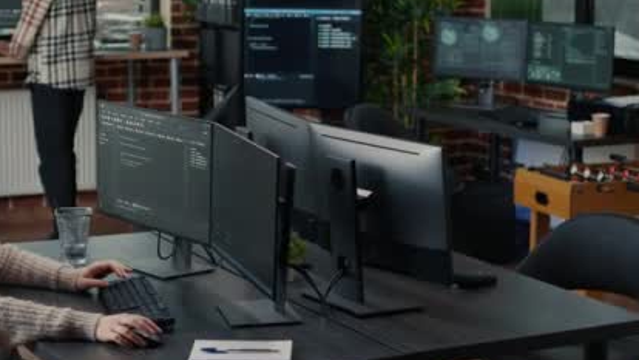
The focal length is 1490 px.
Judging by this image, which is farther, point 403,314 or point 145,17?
point 145,17

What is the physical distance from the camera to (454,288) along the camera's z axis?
3626mm

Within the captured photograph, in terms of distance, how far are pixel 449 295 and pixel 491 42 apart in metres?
3.92

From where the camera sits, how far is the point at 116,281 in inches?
142

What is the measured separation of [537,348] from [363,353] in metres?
0.41

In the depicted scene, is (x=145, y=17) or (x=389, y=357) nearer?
(x=389, y=357)

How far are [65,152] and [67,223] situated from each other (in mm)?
3394

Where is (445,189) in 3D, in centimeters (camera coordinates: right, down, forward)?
(29, 2, 340)

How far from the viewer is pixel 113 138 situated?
3.94m

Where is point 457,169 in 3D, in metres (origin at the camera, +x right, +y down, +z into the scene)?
(0.77, -0.06, 8.28)

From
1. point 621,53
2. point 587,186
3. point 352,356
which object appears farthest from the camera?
point 621,53

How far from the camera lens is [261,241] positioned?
3.23m

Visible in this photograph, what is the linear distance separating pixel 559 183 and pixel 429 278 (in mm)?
2311

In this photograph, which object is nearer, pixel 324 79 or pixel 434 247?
pixel 434 247

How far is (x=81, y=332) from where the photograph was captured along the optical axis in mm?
3110

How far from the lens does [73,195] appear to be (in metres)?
7.34

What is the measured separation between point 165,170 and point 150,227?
19 centimetres

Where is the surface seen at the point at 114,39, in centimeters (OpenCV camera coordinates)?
(-113, -78, 819)

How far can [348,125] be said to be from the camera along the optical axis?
6.32 metres

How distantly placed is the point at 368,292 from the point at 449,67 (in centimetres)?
407

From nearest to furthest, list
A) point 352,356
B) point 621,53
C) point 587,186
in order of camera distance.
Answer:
point 352,356
point 587,186
point 621,53

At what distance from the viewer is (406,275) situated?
3697 mm

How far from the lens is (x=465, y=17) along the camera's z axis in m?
7.51
